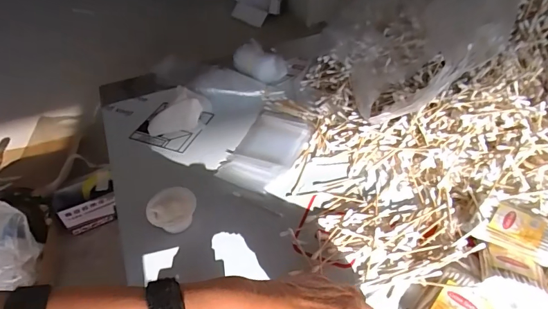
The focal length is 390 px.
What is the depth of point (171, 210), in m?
0.436
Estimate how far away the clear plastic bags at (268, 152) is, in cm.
53.4
